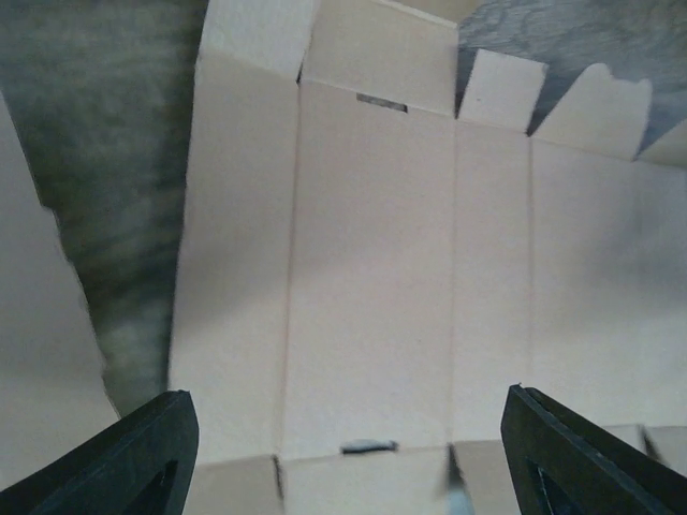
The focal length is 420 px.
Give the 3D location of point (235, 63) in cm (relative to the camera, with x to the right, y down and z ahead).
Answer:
(-5.4, -9.6, 20.2)

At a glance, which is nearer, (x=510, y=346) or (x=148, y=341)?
(x=148, y=341)

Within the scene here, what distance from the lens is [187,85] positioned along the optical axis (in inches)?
7.63

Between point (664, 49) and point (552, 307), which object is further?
point (664, 49)

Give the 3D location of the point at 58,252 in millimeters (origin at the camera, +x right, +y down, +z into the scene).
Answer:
(-97, -3, 140)

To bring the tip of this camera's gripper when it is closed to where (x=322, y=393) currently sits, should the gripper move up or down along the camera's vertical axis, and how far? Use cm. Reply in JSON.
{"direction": "down", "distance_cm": 2.8}

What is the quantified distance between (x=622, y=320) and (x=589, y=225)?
0.065 m

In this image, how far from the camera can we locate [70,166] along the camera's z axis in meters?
0.175

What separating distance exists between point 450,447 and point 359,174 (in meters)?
0.151

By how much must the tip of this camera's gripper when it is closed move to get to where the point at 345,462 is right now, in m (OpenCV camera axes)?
(-0.002, 0.062, 0.106)

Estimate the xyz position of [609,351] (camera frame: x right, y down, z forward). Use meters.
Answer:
(0.165, 0.057, 0.263)

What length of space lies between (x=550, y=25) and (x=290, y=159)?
203mm

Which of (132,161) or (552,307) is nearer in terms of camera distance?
(132,161)

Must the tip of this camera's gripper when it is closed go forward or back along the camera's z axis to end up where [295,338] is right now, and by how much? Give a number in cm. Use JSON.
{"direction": "forward", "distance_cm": 10.4}

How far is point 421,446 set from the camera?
215 millimetres

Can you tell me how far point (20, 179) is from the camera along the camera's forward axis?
0.141 meters

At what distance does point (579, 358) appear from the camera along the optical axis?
25.4 centimetres

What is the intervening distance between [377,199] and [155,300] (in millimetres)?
117

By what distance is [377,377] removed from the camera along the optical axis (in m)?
0.211

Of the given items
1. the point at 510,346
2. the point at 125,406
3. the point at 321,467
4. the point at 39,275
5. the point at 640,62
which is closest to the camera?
the point at 39,275

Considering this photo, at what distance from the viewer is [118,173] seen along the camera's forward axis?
181 mm

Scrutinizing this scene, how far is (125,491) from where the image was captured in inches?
2.62

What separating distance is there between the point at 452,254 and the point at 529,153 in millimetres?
86

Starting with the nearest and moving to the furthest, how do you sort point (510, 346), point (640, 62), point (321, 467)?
point (321, 467) < point (510, 346) < point (640, 62)

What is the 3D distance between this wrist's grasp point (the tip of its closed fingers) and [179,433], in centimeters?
3.6

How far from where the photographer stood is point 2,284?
0.143m

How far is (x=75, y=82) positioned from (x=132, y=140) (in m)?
0.033
